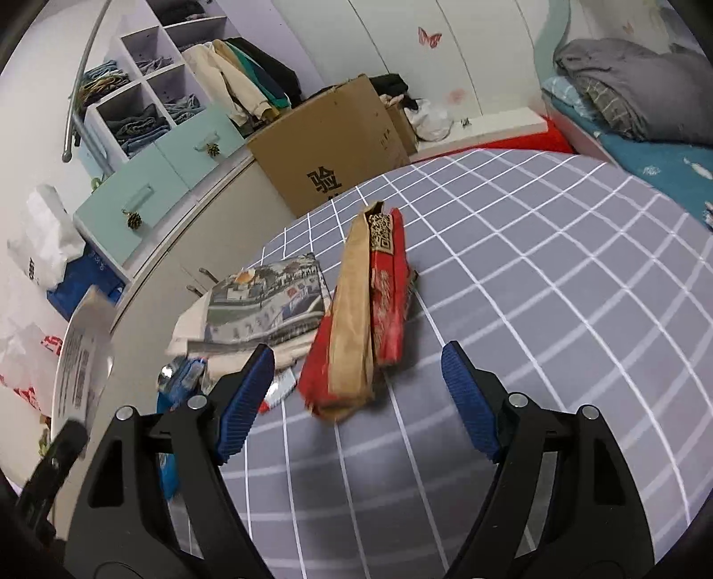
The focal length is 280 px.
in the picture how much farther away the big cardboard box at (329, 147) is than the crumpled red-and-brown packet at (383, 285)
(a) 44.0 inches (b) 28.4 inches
(b) 28.4 inches

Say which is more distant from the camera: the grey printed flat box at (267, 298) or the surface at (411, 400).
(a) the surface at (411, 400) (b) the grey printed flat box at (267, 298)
(b) the grey printed flat box at (267, 298)

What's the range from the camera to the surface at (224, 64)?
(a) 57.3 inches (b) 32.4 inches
(b) 32.4 inches

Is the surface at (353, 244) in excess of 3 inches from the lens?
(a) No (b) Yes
(b) Yes

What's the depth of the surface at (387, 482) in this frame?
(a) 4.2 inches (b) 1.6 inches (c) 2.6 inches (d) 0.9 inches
(a) 4.2 inches

